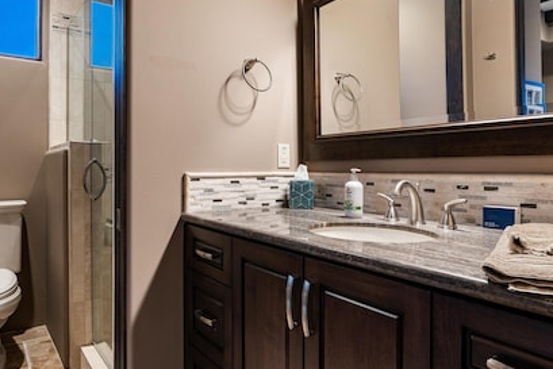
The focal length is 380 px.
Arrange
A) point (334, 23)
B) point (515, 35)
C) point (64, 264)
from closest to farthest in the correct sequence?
point (515, 35) < point (334, 23) < point (64, 264)

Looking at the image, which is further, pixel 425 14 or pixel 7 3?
pixel 7 3

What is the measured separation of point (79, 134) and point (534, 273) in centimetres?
247

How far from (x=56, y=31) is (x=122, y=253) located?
205 centimetres

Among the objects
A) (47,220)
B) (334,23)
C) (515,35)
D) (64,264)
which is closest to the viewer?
(515,35)

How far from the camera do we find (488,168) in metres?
1.21

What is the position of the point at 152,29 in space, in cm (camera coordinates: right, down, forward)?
(-49, -61, 146)

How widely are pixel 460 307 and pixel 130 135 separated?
4.04 ft

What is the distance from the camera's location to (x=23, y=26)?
2710mm

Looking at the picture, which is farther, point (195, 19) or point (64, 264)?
point (64, 264)

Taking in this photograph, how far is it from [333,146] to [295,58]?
50 cm

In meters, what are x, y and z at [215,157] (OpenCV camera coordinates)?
(-0.26, -0.12, 1.64)

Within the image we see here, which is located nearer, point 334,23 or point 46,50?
point 334,23

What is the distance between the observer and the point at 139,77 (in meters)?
1.44

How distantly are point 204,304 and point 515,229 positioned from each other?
3.48 ft

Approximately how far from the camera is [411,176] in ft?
4.65

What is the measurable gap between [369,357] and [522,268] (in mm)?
383

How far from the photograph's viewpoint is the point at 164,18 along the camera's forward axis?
1487mm

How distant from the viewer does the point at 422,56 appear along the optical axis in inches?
55.5

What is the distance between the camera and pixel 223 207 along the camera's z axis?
1649 mm

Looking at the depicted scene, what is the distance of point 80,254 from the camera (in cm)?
208

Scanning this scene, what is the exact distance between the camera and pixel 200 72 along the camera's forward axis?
158 cm

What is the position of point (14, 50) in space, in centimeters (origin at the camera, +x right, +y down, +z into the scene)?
(-185, -95, 264)
